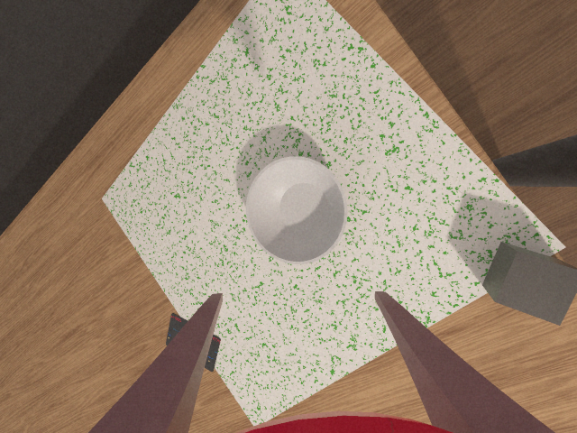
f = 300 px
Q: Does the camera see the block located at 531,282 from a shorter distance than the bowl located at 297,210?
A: Yes.
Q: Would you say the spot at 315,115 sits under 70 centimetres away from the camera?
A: Yes.
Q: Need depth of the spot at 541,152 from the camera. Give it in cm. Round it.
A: 57 centimetres.
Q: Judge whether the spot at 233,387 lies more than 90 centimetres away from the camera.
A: No.
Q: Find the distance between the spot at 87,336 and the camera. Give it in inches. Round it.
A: 20 inches.
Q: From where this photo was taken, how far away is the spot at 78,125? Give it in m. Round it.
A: 0.74 metres.
